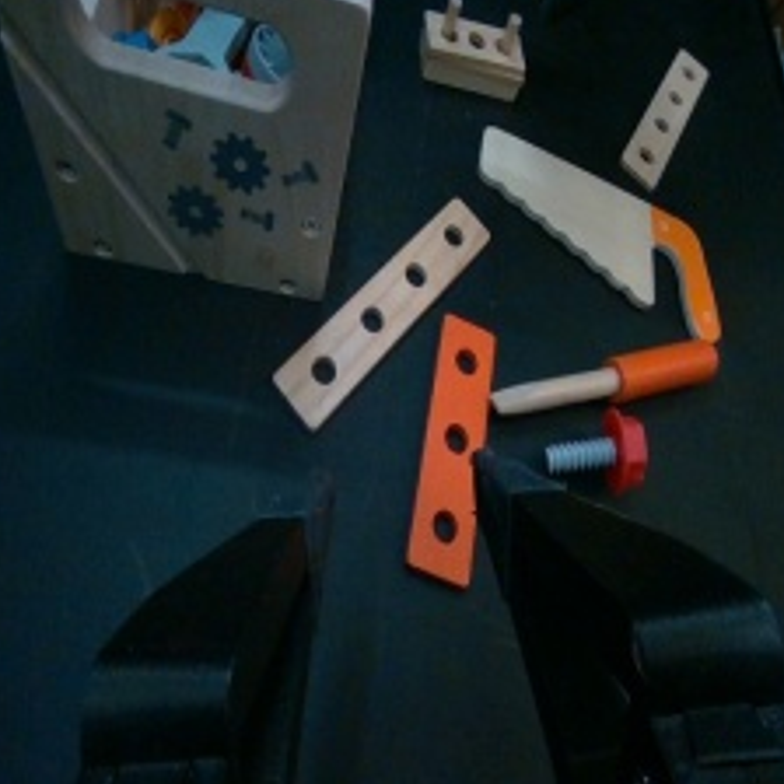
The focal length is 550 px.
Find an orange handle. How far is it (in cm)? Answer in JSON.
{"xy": [694, 274], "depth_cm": 32.8}
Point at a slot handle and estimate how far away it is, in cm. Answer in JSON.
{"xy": [187, 43], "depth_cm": 23.5}
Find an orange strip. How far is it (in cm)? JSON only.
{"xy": [456, 446], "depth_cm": 25.4}
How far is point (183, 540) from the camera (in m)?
0.213
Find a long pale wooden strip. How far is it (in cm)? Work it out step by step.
Position in the image: (383, 313)
Edges: (291, 405), (479, 217)
Apparent span = √((479 - 291)² + (405 - 217)²) = 266 px
True span ≈ 13.5 cm
Distance = focal length × true span / apparent span = 550 × 13.5 / 266 = 27.9 cm
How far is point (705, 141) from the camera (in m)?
0.387
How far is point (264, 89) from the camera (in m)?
0.196
